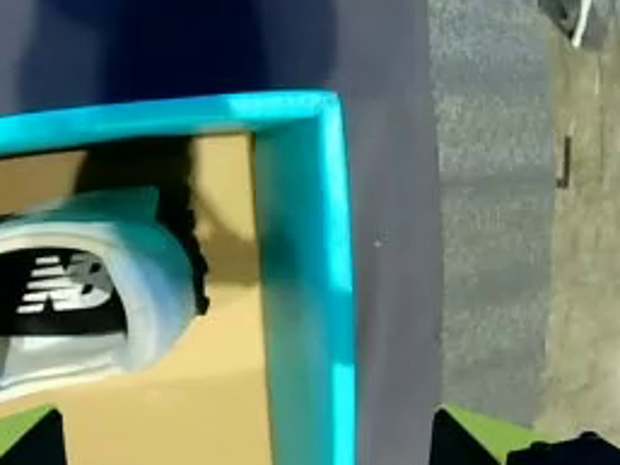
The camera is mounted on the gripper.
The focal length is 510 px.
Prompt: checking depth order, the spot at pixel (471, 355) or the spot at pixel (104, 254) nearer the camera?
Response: the spot at pixel (104, 254)

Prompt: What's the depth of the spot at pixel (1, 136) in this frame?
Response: 14.3 cm

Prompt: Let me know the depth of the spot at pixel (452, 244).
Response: 35.8 cm

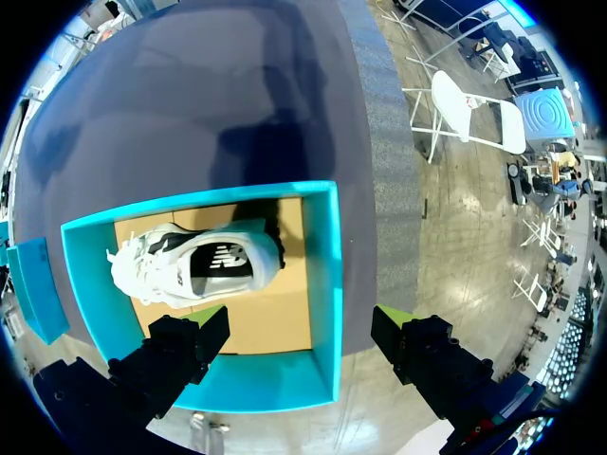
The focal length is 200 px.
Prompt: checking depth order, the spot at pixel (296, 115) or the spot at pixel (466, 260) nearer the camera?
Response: the spot at pixel (296, 115)

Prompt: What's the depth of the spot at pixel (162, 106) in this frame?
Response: 24.3 cm

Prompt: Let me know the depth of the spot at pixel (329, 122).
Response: 29.9 cm

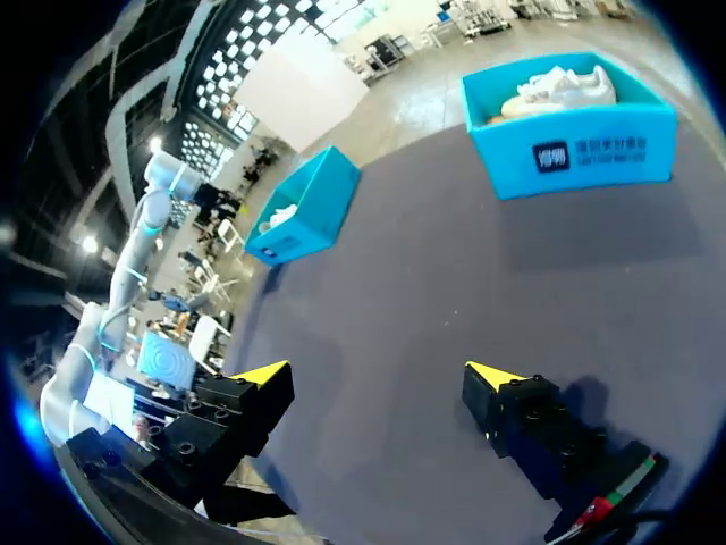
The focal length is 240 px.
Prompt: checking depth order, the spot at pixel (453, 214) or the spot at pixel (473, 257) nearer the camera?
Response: the spot at pixel (473, 257)

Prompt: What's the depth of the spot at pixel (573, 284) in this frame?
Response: 22.9 cm

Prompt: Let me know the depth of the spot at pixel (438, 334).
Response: 32.7 cm

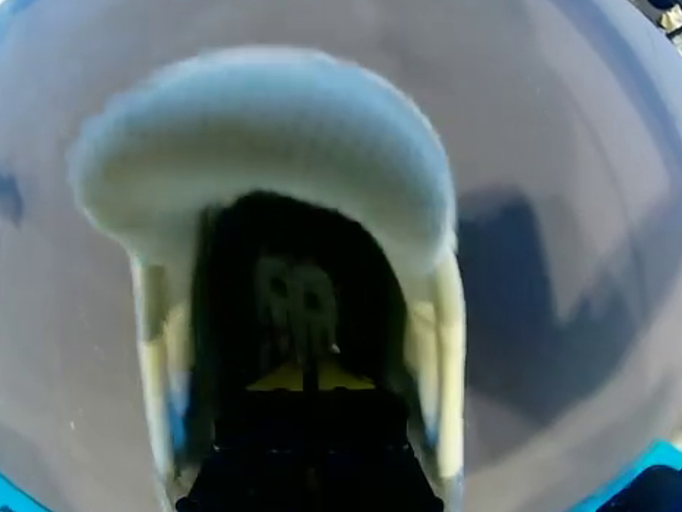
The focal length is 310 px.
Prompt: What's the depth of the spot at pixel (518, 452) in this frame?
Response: 16.3 cm

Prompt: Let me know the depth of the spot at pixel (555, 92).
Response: 14.8 cm

